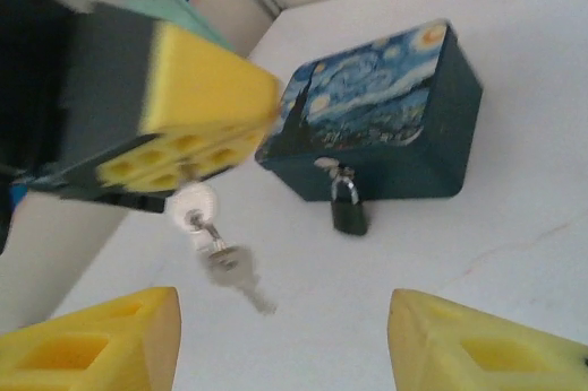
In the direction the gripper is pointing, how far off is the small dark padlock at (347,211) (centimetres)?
About 24.3 centimetres, forward only.

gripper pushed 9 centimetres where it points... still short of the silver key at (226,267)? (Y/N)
N.

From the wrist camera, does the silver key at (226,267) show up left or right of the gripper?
It's left for the silver key at (226,267).

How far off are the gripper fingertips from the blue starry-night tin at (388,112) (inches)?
I'd put it at 10.4 inches.

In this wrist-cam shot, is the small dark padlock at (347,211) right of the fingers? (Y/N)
Y.

